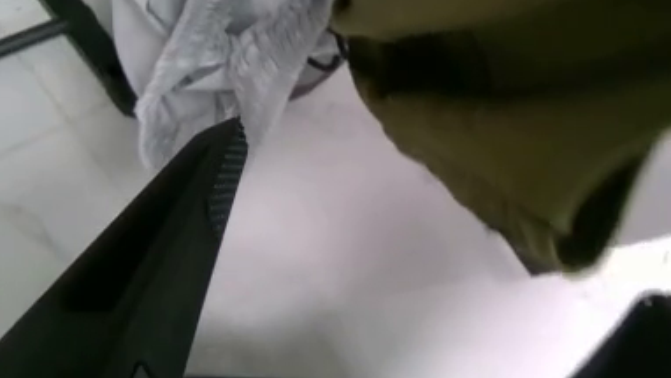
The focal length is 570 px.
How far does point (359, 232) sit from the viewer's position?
31.98 inches

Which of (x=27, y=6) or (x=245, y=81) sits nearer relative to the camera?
(x=245, y=81)

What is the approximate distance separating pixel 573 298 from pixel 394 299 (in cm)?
32.3

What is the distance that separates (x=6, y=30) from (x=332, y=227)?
46.0cm

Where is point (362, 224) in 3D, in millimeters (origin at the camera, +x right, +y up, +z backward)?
(43, -49, -817)

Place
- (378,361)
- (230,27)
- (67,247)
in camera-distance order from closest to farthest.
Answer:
(230,27) < (67,247) < (378,361)

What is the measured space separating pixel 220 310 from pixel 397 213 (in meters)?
0.277

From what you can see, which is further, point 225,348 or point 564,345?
point 564,345

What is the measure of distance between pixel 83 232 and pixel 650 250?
0.910 meters

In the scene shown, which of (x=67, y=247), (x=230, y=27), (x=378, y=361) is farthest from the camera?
(x=378, y=361)

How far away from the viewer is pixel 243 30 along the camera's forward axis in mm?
355

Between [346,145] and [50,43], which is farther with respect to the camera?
[346,145]

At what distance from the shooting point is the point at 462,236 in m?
0.864

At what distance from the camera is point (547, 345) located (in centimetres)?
87.1

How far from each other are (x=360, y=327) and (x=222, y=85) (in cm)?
48.0

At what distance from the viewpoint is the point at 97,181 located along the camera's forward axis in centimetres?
71.6

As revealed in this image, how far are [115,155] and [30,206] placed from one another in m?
0.103

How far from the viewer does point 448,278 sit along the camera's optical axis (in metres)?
0.841

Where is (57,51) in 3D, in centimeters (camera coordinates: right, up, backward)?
(-33.1, 16.7, -72.6)

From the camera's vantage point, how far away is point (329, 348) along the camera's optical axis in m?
0.768

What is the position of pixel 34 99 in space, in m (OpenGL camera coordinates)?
(-0.347, 0.107, -0.710)

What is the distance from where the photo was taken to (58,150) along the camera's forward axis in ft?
2.324

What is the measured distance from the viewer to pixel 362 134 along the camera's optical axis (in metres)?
0.846
